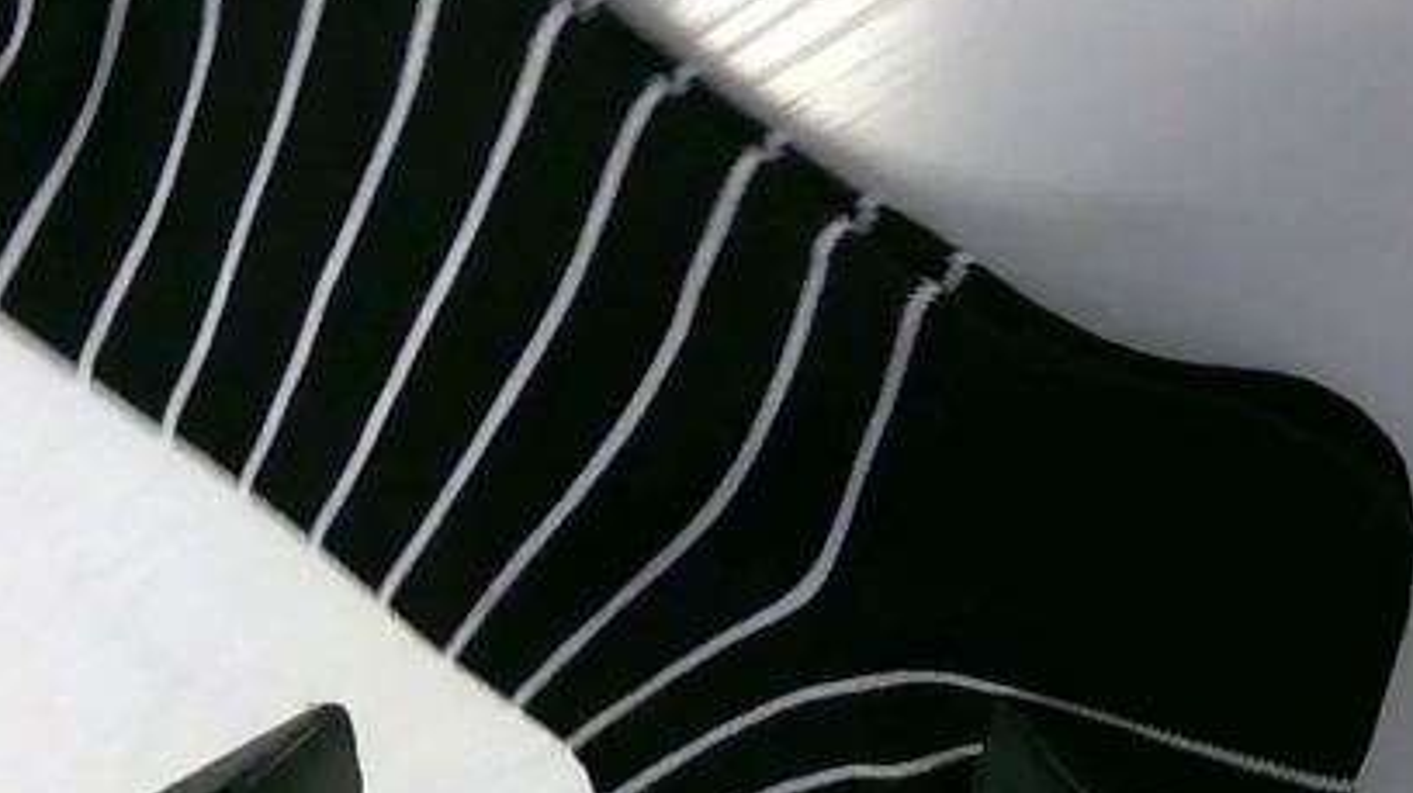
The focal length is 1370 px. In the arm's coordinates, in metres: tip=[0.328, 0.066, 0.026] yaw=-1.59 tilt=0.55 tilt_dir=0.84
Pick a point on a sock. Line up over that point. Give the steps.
Sock: pixel (722, 465)
Spot straight below the gripper: (706, 698)
Error right in the picture ≈ 0.001 m
Error up in the picture ≈ 0.029 m
Picture right, in the arm's axes = (cos(yaw), sin(yaw)) = (cos(-1.59), sin(-1.59)) = (-0.019, -1.000)
Picture up, in the arm's axes = (-sin(yaw), cos(yaw)) = (1.000, -0.019)
Move = error right × picture right + error up × picture up = 0.001 × (-0.019, -1.000) + 0.029 × (1.000, -0.019) = (0.029, -0.002) m
Goal = tip + move = (0.328, 0.066) + (0.029, -0.002) = (0.357, 0.064) m
Length of the move = √(0.029² + (-0.002)²) = 0.029 m
Lined up already (within 0.02 m)? 0.029 ≥ 0.02, so no
